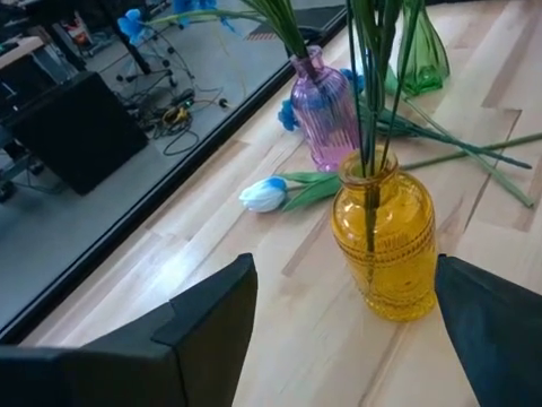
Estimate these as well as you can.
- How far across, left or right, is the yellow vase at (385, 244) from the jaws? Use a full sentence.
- The TCP must translate sideways to align with the yellow vase at (385, 244), by 1.2 inches to the right.
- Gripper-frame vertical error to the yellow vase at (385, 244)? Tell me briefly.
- Go 1.4 inches down.
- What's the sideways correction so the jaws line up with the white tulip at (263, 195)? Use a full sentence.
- To line the gripper up with the white tulip at (263, 195), it needs to move 2.5 inches to the left.
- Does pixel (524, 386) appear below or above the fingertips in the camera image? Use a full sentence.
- In the camera image, pixel (524, 386) is below the fingertips.
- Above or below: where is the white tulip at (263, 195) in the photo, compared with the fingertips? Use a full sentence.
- The white tulip at (263, 195) appears above the fingertips in the photo.
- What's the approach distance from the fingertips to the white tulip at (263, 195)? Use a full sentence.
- The white tulip at (263, 195) lies ahead of the gripper tips, along the gripper axis, by 10.3 inches.
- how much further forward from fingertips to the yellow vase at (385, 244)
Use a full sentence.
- The approach-axis offset between the TCP and the yellow vase at (385, 244) is 3.6 inches.
